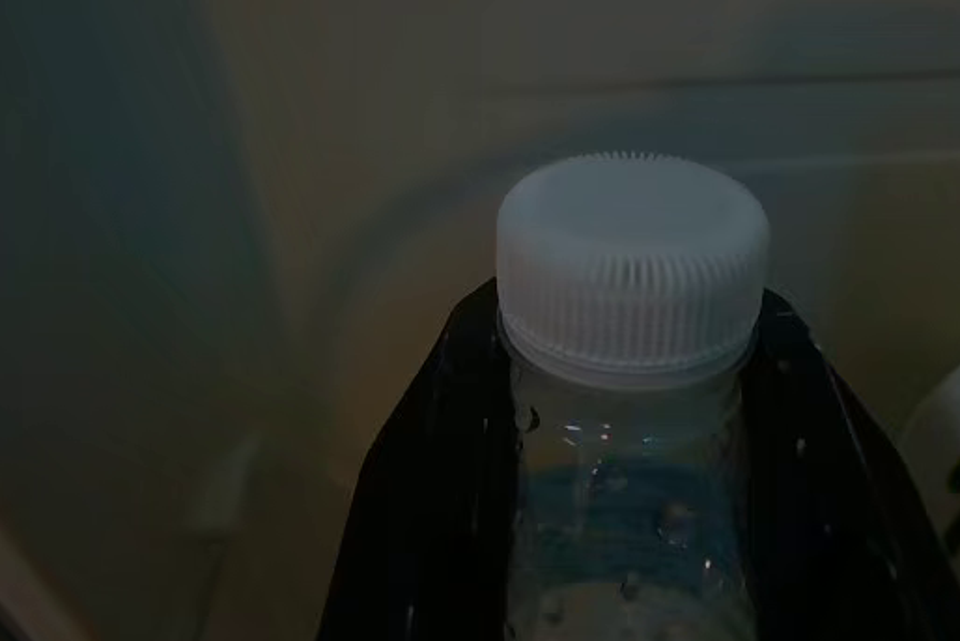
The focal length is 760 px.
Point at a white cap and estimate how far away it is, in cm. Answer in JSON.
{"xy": [632, 256], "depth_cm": 6.7}
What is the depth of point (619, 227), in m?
0.071
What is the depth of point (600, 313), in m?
0.067
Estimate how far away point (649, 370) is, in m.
0.069
